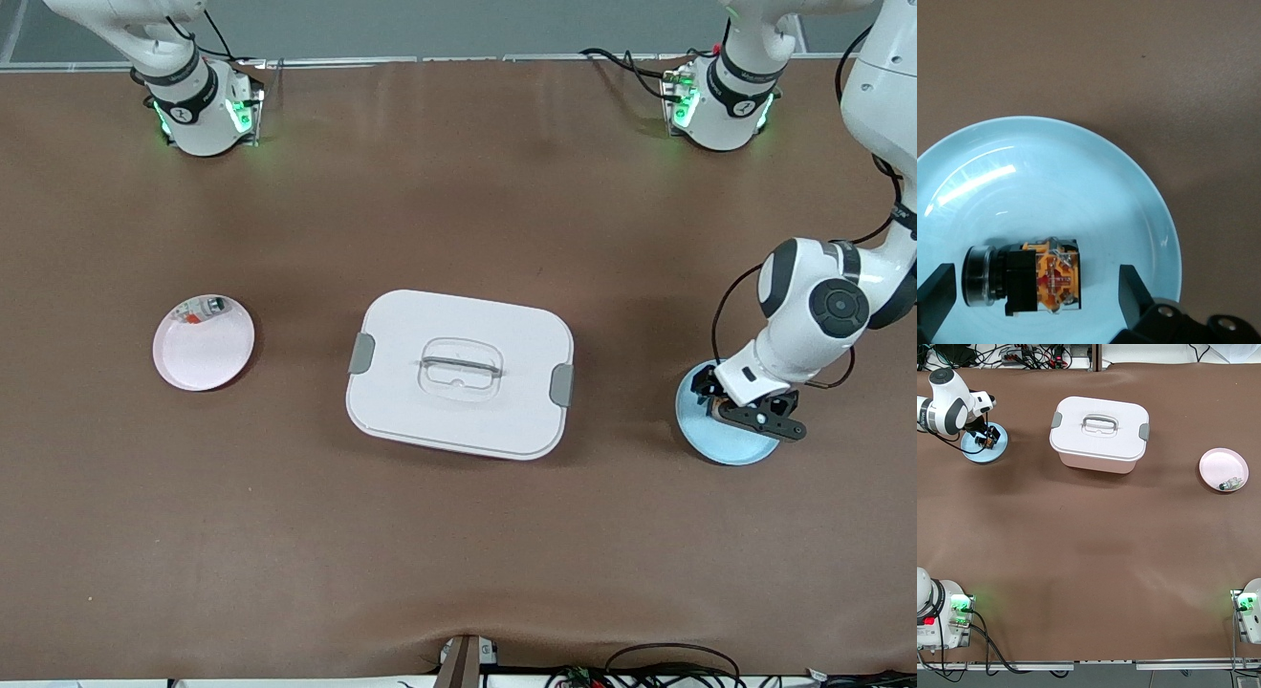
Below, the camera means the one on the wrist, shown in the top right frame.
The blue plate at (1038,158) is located 7 centimetres from the end effector's fingertips.
